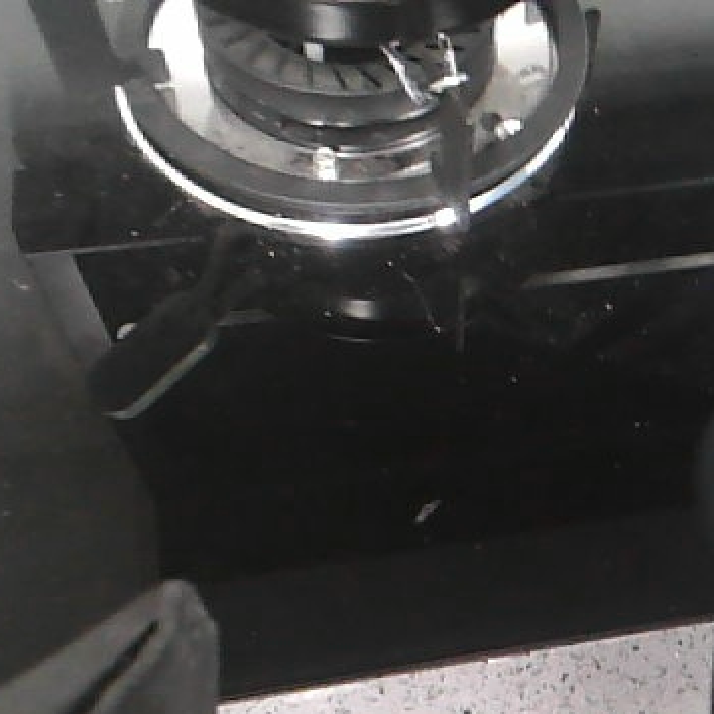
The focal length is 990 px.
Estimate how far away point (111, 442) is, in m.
0.305
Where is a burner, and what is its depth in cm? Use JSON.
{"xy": [319, 142], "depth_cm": 34.8}
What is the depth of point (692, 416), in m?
0.318
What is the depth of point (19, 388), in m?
0.313
